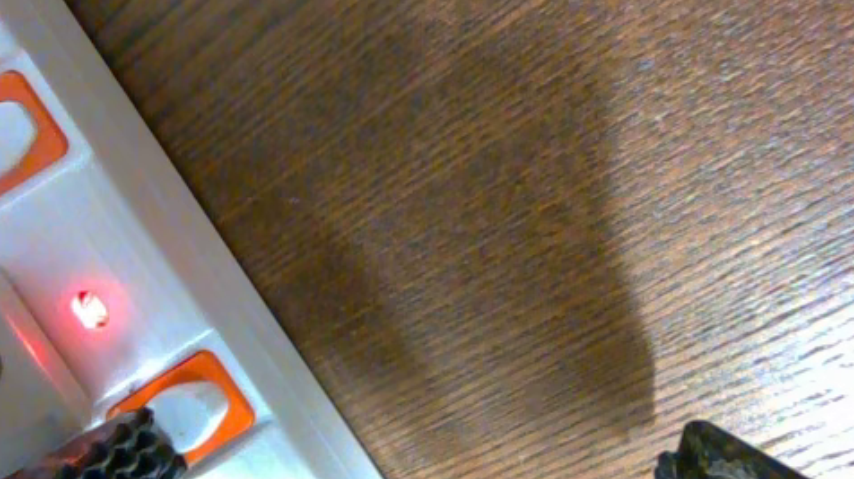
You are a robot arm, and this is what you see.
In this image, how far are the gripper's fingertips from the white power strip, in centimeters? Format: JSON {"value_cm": 6.3}
